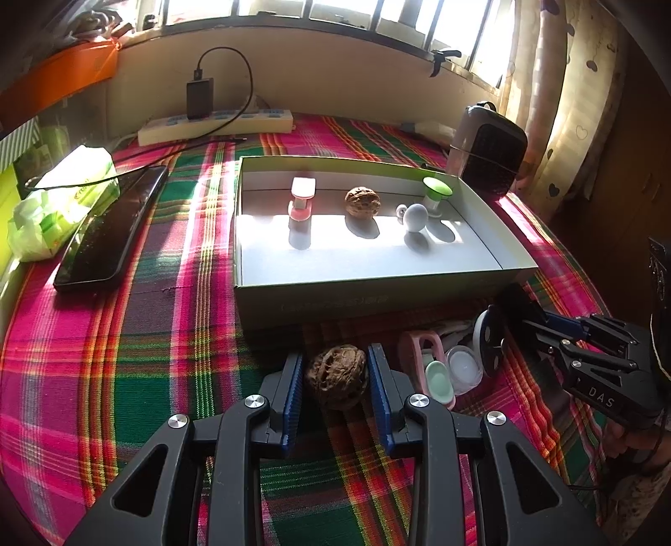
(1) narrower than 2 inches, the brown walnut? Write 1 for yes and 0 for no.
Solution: 1
